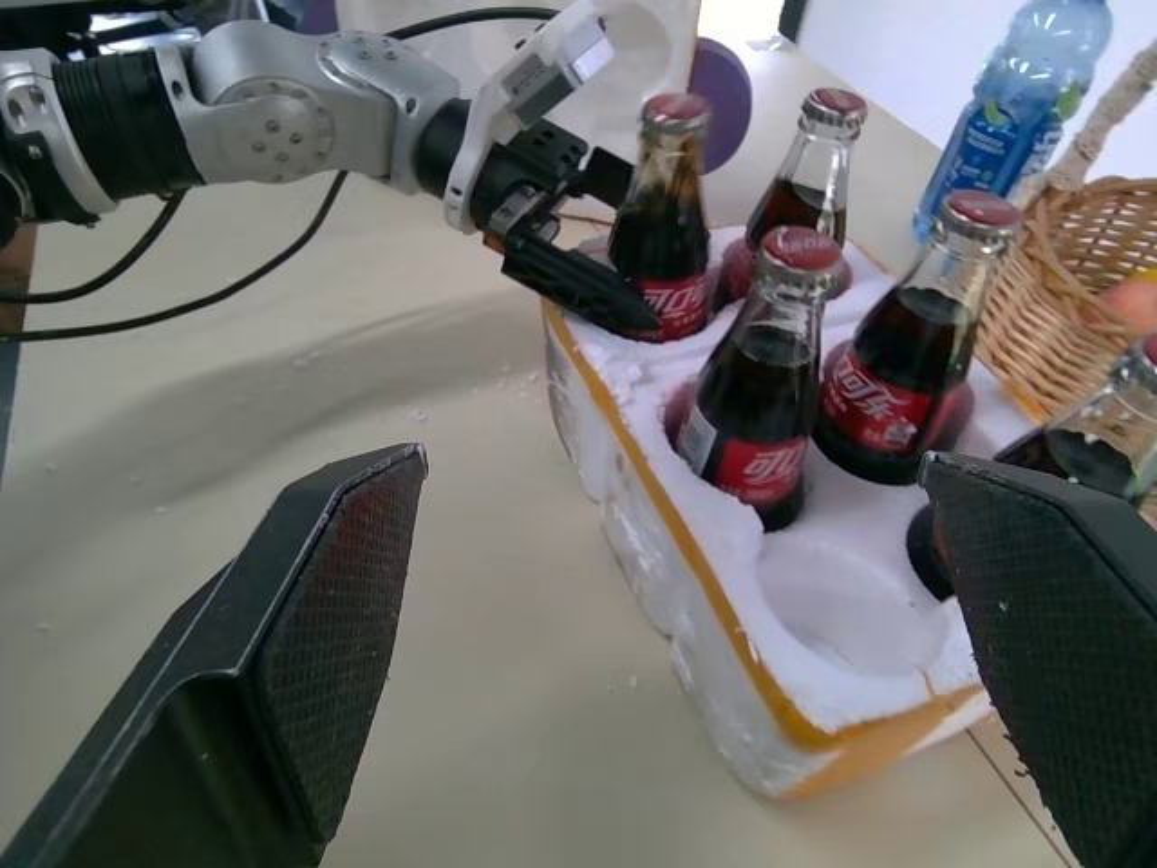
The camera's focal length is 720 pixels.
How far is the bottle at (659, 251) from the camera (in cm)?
30.3
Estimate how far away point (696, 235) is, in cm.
31.2
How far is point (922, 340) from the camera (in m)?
0.275
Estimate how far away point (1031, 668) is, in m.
0.076
